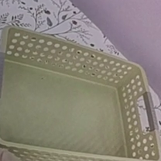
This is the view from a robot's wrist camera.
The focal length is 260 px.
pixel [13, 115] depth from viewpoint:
42.0 centimeters
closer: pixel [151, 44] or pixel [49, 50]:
pixel [49, 50]
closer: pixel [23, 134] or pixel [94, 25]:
pixel [23, 134]
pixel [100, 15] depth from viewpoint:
73.3 centimeters
